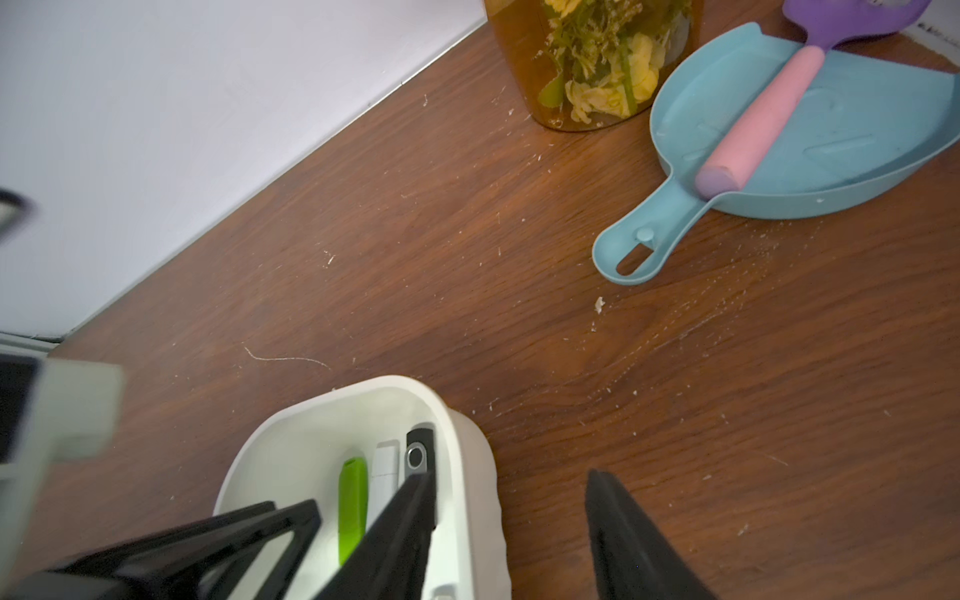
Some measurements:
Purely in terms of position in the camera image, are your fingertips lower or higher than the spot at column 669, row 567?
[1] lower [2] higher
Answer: 2
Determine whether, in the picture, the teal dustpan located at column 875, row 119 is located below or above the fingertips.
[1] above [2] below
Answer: 1
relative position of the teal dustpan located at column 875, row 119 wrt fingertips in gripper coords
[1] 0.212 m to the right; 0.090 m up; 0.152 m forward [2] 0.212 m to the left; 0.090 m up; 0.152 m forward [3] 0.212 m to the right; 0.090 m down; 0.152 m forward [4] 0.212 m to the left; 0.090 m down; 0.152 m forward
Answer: 1
